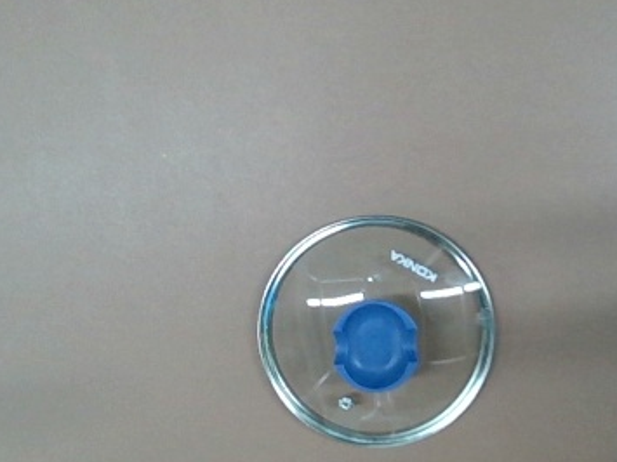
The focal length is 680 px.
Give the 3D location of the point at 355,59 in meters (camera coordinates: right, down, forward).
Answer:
(0.034, -0.122, 0.486)

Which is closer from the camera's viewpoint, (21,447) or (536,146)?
(536,146)

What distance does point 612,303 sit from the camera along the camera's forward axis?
47.5 cm

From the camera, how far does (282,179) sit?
0.50 m

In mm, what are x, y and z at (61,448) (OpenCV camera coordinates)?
(-190, 169, 528)

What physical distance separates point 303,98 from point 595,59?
0.686 ft

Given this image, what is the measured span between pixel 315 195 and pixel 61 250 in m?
0.20

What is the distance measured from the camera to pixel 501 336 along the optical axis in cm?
48.5

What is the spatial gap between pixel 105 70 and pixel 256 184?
5.43 inches

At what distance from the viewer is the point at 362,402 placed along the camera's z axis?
0.50m

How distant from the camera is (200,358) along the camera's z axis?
512mm

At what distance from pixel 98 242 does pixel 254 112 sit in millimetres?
152

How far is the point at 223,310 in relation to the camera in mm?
507

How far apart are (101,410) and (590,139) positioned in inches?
16.39

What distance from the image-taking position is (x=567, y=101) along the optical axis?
471mm

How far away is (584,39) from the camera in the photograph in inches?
18.38

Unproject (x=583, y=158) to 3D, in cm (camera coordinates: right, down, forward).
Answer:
(19.7, -5.2, 47.2)

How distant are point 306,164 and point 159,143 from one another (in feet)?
0.36

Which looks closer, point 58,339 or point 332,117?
point 332,117

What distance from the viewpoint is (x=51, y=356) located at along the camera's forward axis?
0.53 m

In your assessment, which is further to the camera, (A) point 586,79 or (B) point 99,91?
(B) point 99,91
